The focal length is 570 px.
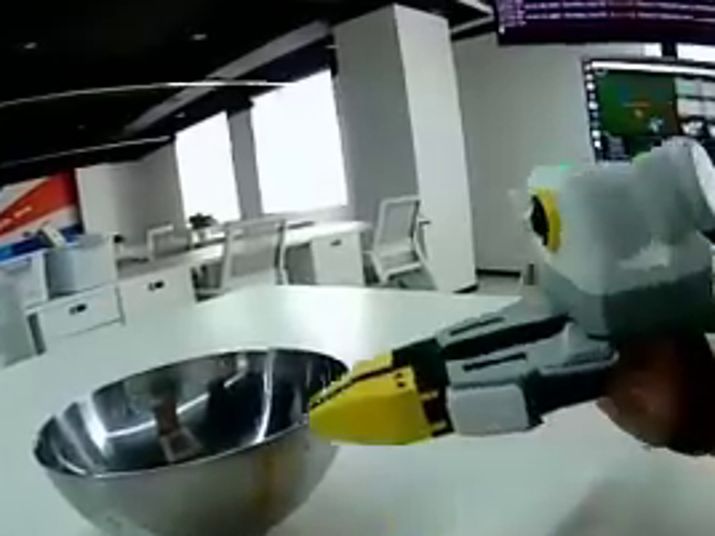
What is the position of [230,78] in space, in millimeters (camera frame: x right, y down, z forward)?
(-1307, -2056, 5670)

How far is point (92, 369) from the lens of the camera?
846 mm

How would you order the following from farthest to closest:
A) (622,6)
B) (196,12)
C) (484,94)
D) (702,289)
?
(484,94) > (196,12) > (622,6) > (702,289)

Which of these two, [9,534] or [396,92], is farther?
[396,92]

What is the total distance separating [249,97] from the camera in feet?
19.488

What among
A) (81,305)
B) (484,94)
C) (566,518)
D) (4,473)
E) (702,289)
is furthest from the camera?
(484,94)

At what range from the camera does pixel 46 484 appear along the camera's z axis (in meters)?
0.436

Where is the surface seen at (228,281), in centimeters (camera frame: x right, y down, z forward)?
(-63.3, 5.1, 274.5)

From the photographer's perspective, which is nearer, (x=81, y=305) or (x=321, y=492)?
(x=321, y=492)

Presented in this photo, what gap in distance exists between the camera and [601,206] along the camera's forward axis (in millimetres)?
201

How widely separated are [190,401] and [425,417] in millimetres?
224

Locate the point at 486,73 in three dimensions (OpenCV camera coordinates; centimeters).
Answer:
(109.7, -176.7, 471.8)

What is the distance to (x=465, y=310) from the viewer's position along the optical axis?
893 mm

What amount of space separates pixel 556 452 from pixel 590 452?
0.087ft

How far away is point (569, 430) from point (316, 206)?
5.316m

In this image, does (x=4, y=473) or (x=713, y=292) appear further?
(x=4, y=473)

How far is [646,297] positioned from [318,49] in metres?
5.686

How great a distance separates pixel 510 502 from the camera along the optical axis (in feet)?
1.059

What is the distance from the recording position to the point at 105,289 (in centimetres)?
239.3

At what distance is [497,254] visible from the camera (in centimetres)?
483.9

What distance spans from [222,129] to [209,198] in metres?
0.806

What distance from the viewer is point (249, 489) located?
257 mm

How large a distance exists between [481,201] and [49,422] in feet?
15.738
